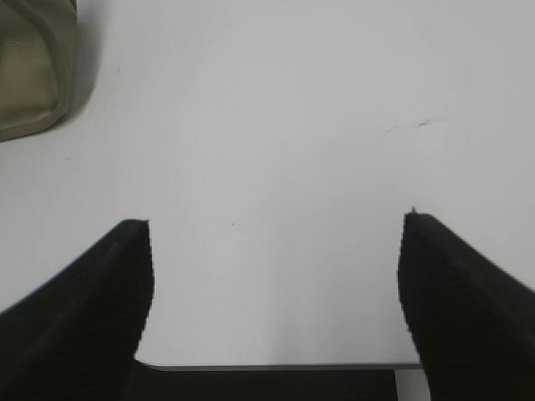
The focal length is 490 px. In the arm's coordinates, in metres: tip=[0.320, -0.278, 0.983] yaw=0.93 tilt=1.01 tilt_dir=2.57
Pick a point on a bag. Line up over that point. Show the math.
Bag: pixel (18, 17)
Where the gripper would land: (311, 389)
Gap right in the image ≈ -0.197 m
Gap up in the image ≈ 0.237 m
Image right, in the arm's axes = (cos(yaw), sin(yaw)) = (cos(0.93), sin(0.93)) = (0.598, 0.802)
Image up, in the arm's axes = (-sin(yaw), cos(yaw)) = (-0.802, 0.598)
Move = gap right × image right + gap up × image up = -0.197 × (0.598, 0.802) + 0.237 × (-0.802, 0.598) = (-0.308, -0.016) m
Target = tip + move = (0.320, -0.278) + (-0.308, -0.016) = (0.012, -0.294) m
Length of the move = √((-0.308)² + (-0.016)²) = 0.308 m
Lined up before the move (within 0.02 m)? 0.308 ≥ 0.02, so no
